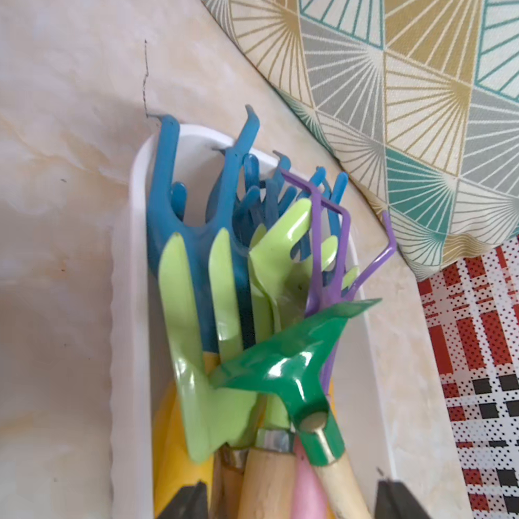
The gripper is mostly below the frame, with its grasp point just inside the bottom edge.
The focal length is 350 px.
### What's the fingertip-to-target distance if the target is the dark green rake located at (x=289, y=366) in m? A rough figure will do.
Around 0.06 m

